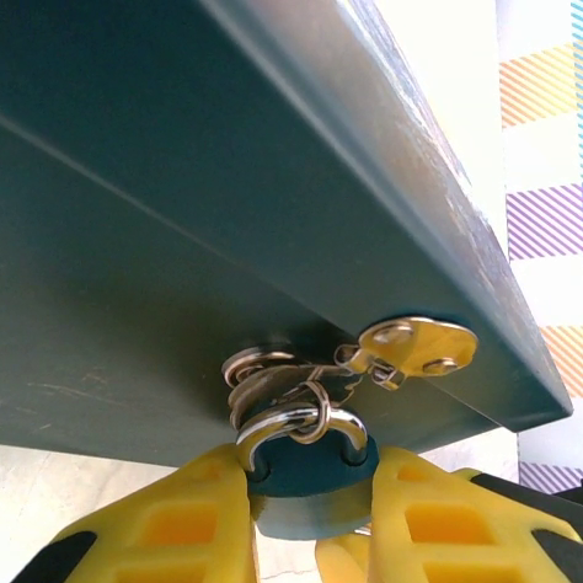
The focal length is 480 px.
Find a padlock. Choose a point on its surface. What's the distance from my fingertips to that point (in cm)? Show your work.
Where the fingertips would meet: pixel (311, 479), depth ≈ 9.3 cm
Padlock: pixel (315, 476), depth ≈ 8.1 cm
Ahead = object depth − fingertip depth = 8.1 − 9.3 = -1.2 cm
Right of the fingertips ≈ 0.1 cm
Down from the fingertips ≈ -0.5 cm
Distance = √(ahead² + right² + down²) = √((-1.2)² + 0.1² + (-0.5)²) = 1.3 cm
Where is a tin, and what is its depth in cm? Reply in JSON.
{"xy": [166, 186], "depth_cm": 3.8}
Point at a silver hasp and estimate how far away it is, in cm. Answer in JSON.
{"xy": [413, 347], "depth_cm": 6.3}
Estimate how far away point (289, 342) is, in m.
0.076
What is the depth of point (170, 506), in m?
0.071
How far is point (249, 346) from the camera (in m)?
0.076
